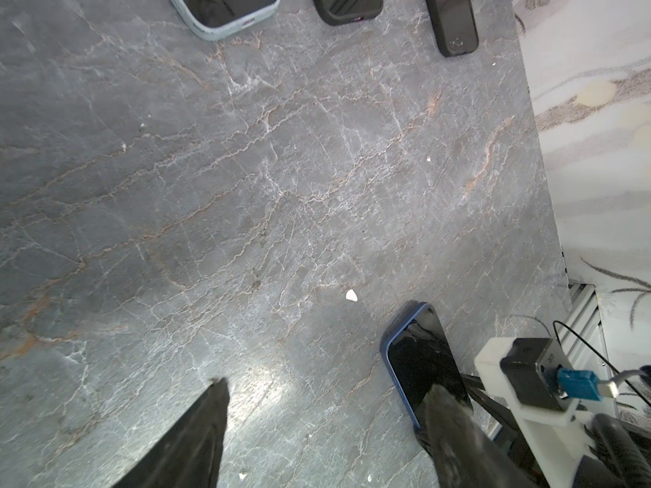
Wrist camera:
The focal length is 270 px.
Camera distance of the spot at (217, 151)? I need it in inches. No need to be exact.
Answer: ~7in
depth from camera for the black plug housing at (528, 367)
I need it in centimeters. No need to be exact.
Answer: ~17cm
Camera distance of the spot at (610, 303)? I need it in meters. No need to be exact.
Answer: ~0.51m
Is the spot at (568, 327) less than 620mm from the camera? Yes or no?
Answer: yes
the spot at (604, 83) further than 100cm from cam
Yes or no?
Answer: no
